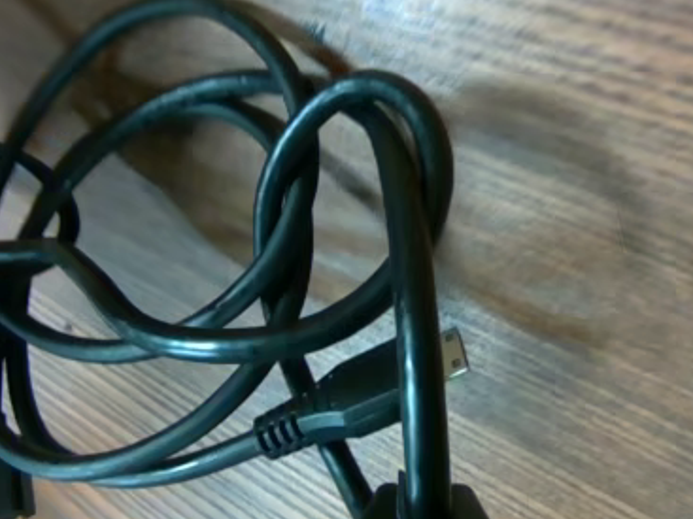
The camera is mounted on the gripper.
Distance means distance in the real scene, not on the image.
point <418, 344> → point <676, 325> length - 59 mm
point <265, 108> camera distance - 160 mm
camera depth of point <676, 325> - 113 mm
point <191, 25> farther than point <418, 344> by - 78 mm
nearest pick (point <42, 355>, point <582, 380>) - point <582, 380>
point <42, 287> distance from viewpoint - 260 mm
